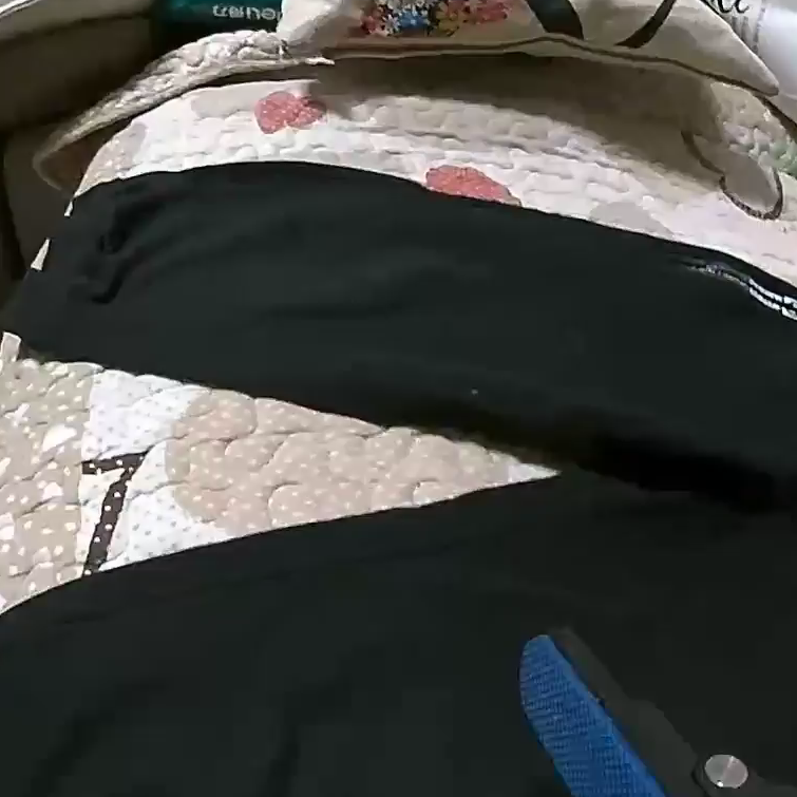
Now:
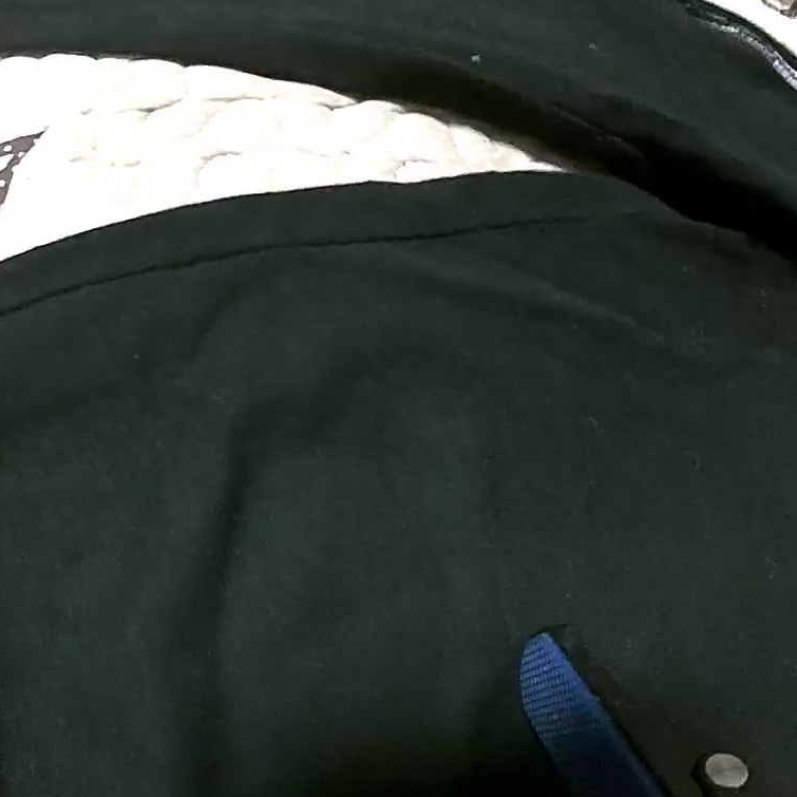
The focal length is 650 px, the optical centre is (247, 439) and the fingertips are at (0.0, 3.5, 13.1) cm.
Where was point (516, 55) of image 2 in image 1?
[509, 379]
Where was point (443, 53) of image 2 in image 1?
[450, 386]
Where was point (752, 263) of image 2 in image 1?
[692, 522]
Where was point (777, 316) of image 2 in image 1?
[718, 557]
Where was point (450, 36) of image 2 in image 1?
[457, 366]
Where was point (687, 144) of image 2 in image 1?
[645, 433]
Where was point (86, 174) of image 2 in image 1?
[183, 495]
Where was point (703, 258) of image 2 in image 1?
[651, 527]
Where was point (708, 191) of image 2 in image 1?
[663, 466]
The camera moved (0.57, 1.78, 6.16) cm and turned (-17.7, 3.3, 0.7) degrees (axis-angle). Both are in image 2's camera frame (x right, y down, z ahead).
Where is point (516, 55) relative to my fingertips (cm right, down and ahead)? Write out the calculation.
Same point in image 1: (509, 379)
Lens distortion: too large to triangulate
Estimated depth: about 14.7 cm
Right of the camera: about 7.5 cm
Down from the camera: about -10.7 cm
Offset = (right, down, depth) - fingertips = (7.5, -10.7, 14.7) - (0.0, 3.5, 13.1) = (7.5, -14.2, 1.6) cm
Is that point where the fingertips would close? no
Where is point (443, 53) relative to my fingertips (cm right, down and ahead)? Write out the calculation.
Same point in image 1: (450, 386)
Lens distortion: too large to triangulate
Estimated depth: about 14.8 cm
Right of the camera: about 5.3 cm
Down from the camera: about -10.5 cm
Offset = (right, down, depth) - fingertips = (5.3, -10.5, 14.8) - (0.0, 3.5, 13.1) = (5.3, -14.0, 1.7) cm
Is that point where the fingertips would close? no
